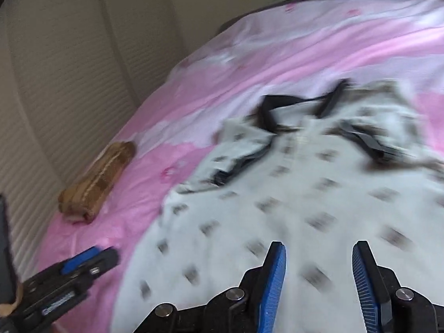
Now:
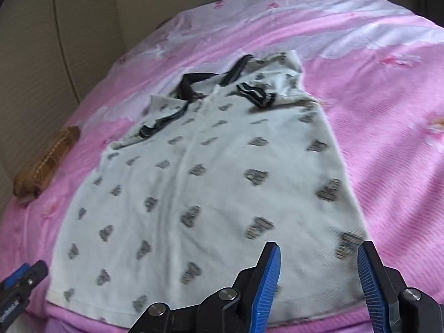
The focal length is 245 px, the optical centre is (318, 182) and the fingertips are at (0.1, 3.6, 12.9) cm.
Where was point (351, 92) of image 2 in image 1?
out of view
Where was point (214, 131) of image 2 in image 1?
[321, 200]
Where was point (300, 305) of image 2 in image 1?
out of view
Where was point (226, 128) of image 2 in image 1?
[337, 197]
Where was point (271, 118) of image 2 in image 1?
[397, 188]
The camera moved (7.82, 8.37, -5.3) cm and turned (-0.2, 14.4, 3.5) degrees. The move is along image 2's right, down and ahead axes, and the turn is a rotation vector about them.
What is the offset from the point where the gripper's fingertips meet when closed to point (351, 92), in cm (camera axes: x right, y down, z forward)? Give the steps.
Same point in image 1: out of view, so can't triangulate
Depth ≈ 33.2 cm
Right of the camera ≈ 4.7 cm
Down from the camera ≈ -13.0 cm
From the fingertips = (right, down, depth) - fingertips = (4.7, -13.0, 33.2) - (0.1, 3.6, 12.9) = (4.6, -16.6, 20.3) cm
If I closed now, would that point be between the fingertips? no
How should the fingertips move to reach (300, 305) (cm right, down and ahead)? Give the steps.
Same point in image 1: out of view, so can't triangulate
Depth ≈ 14.4 cm
Right of the camera ≈ -1.2 cm
Down from the camera ≈ 8.0 cm
From the fingertips = (right, down, depth) - fingertips = (-1.2, 8.0, 14.4) - (0.1, 3.6, 12.9) = (-1.3, 4.4, 1.5) cm
If I closed now, would that point be between the fingertips? no
